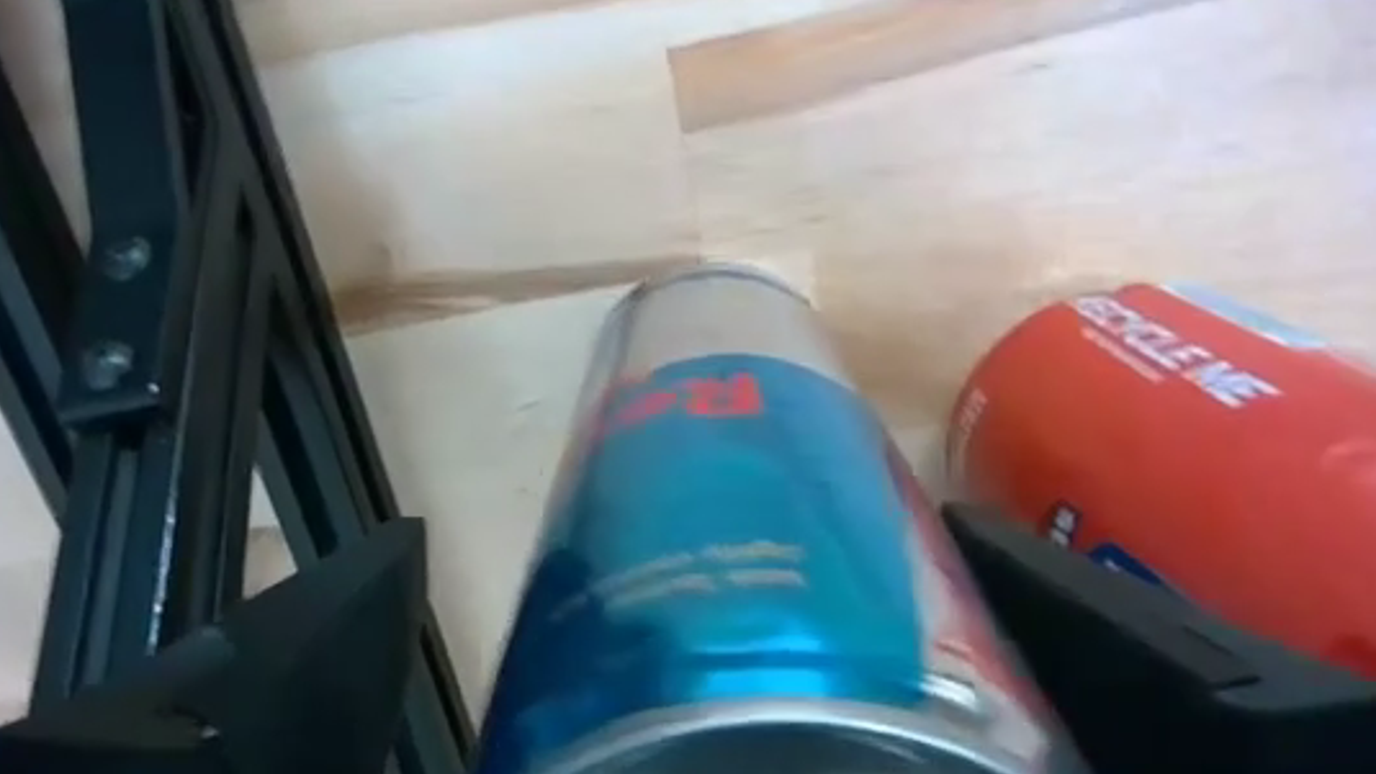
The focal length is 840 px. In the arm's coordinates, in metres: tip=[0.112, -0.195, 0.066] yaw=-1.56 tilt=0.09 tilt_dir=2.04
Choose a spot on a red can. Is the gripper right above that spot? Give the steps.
Red can: at (1202, 456)
Where the gripper would land: (665, 353)
Error right in the image ≈ 0.066 m
Error up in the image ≈ 0.014 m (measured parallel to the ground, though from here the point appears below the landing spot)
Image right, in the arm's axes = (cos(yaw), sin(yaw)) = (cos(-1.56), sin(-1.56)) = (0.011, -1.000)
Image up, in the arm's axes = (-sin(yaw), cos(yaw)) = (1.000, 0.011)
Move = error right · image right + error up · image up = 0.066 · (0.011, -1.000) + 0.014 · (1.000, 0.011) = (0.015, -0.066) m
New position = tip + move = (0.112, -0.195) + (0.015, -0.066) = (0.127, -0.261) m
Distance to move = √(0.015² + (-0.066)²) = 0.068 m
Lined up (within 0.02 m)? 0.068 ≥ 0.02, so no
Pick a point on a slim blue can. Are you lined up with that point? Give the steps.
Slim blue can: at (752, 582)
Where the gripper would land: (665, 353)
Error right in the image ≈ 0.006 m
Error up in the image ≈ 0.021 m (measured parallel to the ground, though from here the point appears below the landing spot)
Image right, in the arm's axes = (cos(yaw), sin(yaw)) = (cos(-1.56), sin(-1.56)) = (0.011, -1.000)
Image up, in the arm's axes = (-sin(yaw), cos(yaw)) = (1.000, 0.011)
Move = error right · image right + error up · image up = 0.006 · (0.011, -1.000) + 0.021 · (1.000, 0.011) = (0.021, -0.006) m
New position = tip + move = (0.112, -0.195) + (0.021, -0.006) = (0.133, -0.201) m
Distance to move = √(0.021² + (-0.006)²) = 0.022 m
Lined up (within 0.02 m)? 0.022 ≥ 0.02, so no
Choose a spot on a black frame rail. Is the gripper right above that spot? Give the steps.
Black frame rail: at (147, 327)
Where the gripper would land: (665, 353)
Error right in the image ≈ -0.085 m
Error up in the image ≈ 0.021 m
Image right, in the arm's axes = (cos(yaw), sin(yaw)) = (cos(-1.56), sin(-1.56)) = (0.011, -1.000)
Image up, in the arm's axes = (-sin(yaw), cos(yaw)) = (1.000, 0.011)
Move = error right · image right + error up · image up = -0.085 · (0.011, -1.000) + 0.021 · (1.000, 0.011) = (0.020, 0.085) m
New position = tip + move = (0.112, -0.195) + (0.020, 0.085) = (0.132, -0.110) m
Distance to move = √(0.020² + 0.085²) = 0.087 m
Lined up (within 0.02 m)? 0.087 ≥ 0.02, so no
